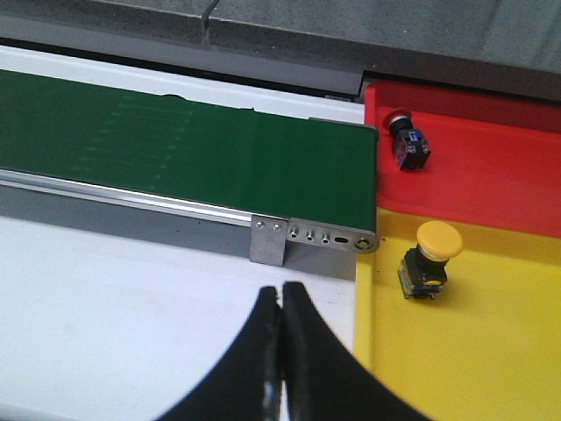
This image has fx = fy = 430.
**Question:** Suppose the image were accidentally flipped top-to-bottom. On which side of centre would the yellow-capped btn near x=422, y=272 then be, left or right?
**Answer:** Right.

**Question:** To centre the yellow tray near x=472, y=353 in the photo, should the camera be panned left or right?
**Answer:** Right.

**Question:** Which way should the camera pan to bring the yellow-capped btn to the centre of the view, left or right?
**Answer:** Right.

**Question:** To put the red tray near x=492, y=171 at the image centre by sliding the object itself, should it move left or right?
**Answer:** Left.

